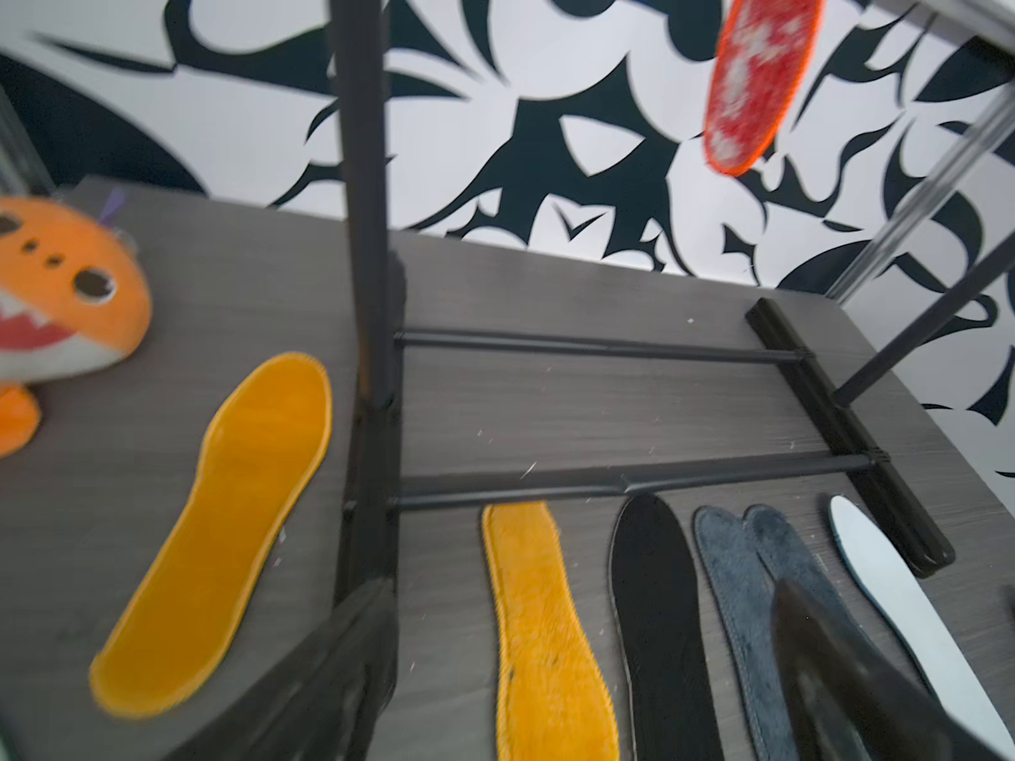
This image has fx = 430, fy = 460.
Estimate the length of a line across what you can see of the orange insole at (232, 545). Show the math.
True span ≈ 6.0 cm
Opposite edges: (179, 519), (263, 561)
Span in the image = √((263 − 179)² + (561 − 519)²) = 94 px
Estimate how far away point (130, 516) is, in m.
0.273
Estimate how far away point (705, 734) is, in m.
0.290
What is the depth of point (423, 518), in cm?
32.4
